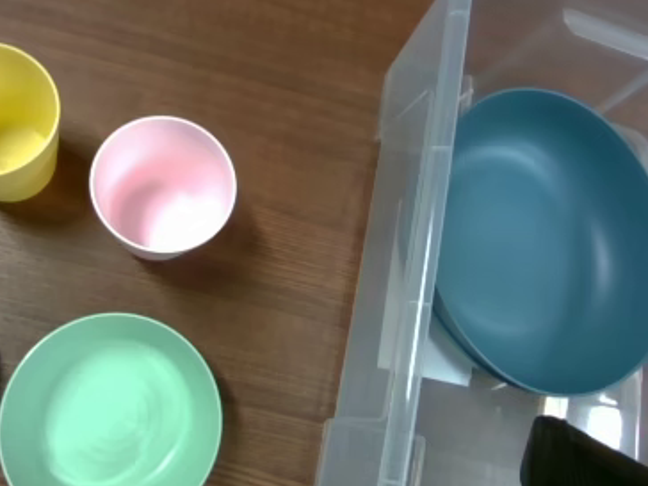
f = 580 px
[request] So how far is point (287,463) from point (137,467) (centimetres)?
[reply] 9.5cm
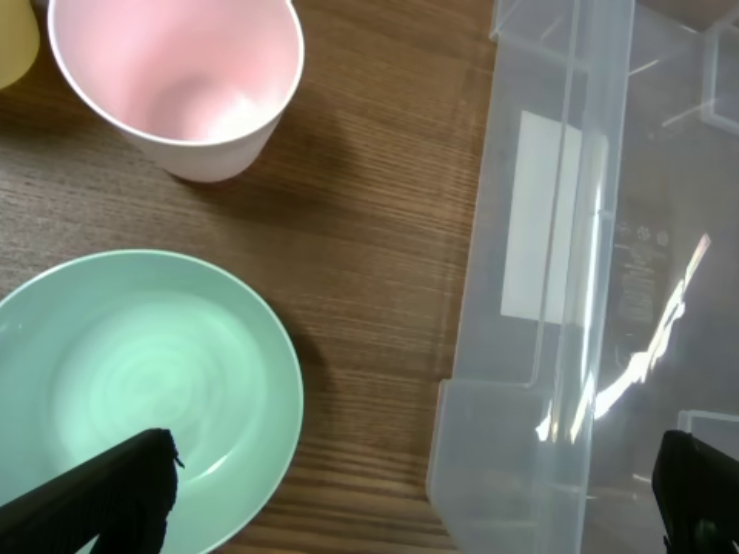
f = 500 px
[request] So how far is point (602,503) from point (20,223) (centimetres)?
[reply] 33.4cm
